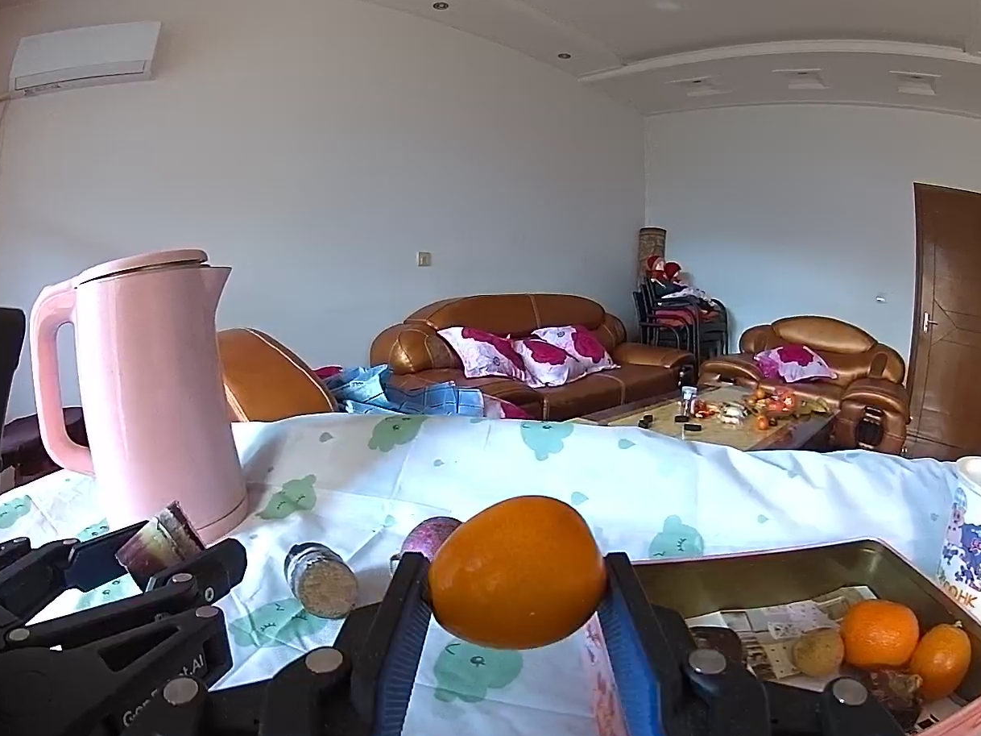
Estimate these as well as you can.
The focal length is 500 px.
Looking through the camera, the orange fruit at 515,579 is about 9.8 cm away.
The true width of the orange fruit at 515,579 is 3.8 cm.
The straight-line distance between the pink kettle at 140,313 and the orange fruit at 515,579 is 34.6 cm.
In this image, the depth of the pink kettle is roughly 27.8 cm.
